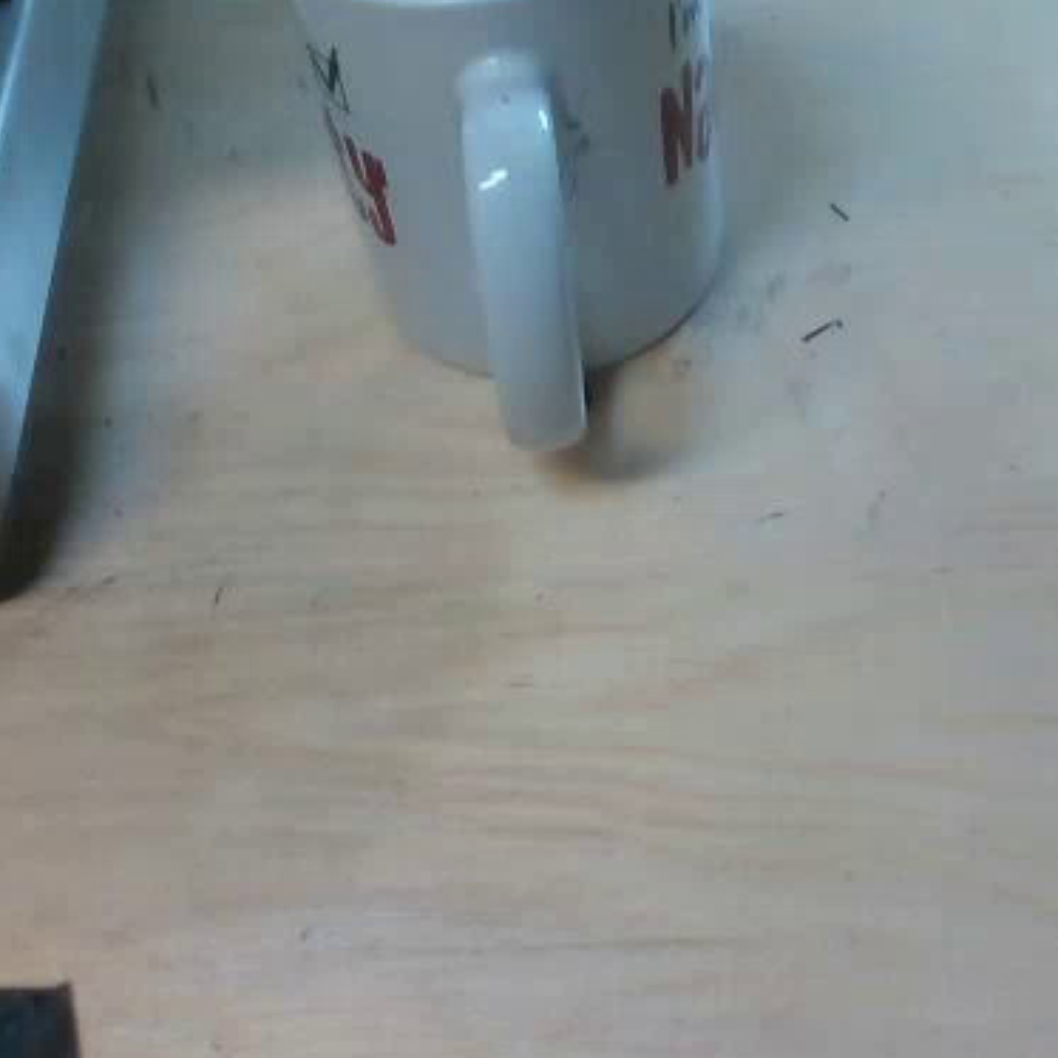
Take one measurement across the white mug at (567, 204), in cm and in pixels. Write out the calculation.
True size ≈ 7.6 cm
Opposite edges: (362, 215), (722, 196)
Size in the image = √((722 - 362)² + (215 - 196)²) = 361 px
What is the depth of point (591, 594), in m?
0.344
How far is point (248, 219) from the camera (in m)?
0.418
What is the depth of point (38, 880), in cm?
32.3
